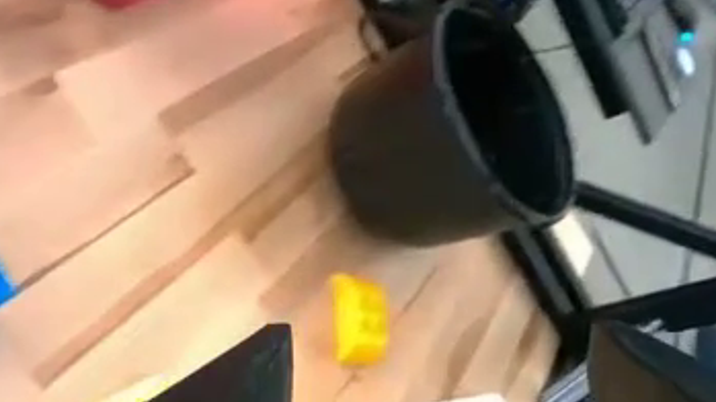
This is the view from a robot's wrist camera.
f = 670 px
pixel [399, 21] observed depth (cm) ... 60.7
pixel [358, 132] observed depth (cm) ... 48.8
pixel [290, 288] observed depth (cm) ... 44.9
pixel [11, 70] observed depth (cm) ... 35.9
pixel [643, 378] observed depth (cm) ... 8.5
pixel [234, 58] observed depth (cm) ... 48.2
